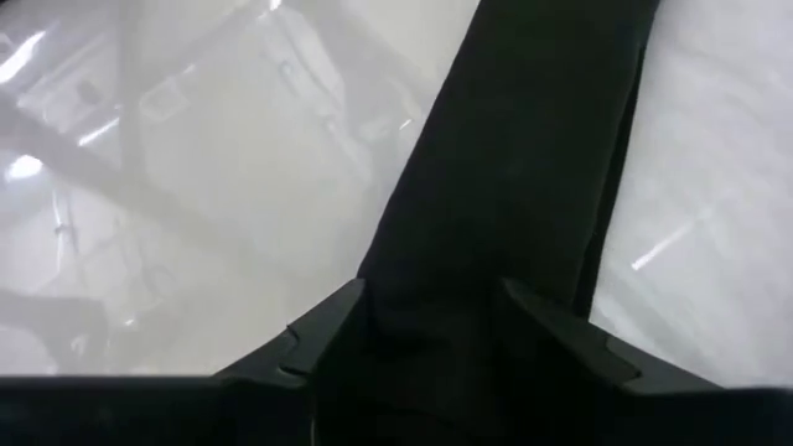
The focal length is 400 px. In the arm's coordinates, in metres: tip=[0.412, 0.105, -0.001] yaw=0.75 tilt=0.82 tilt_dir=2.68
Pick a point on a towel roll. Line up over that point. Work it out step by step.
Towel roll: pixel (428, 266)
Spot straight below the gripper: (444, 300)
Offset right in the picture: about -0.004 m
Offset up in the picture: about 0.010 m
Picture right, in the arm's axes = (cos(yaw), sin(yaw)) = (cos(0.75), sin(0.75)) = (0.732, 0.682)
Picture up, in the arm's axes = (-sin(yaw), cos(yaw)) = (-0.682, 0.732)
Move = offset right * picture right + offset up * picture up = -0.004 * (0.732, 0.682) + 0.010 * (-0.682, 0.732) = (-0.010, 0.005) m
Target = tip + move = (0.412, 0.105) + (-0.010, 0.005) = (0.402, 0.110) m
Distance to move = sqrt((-0.010)^2 + 0.005^2) = 0.011 m
Lined up before the move (within 0.02 m)? 0.011 < 0.02, so yes
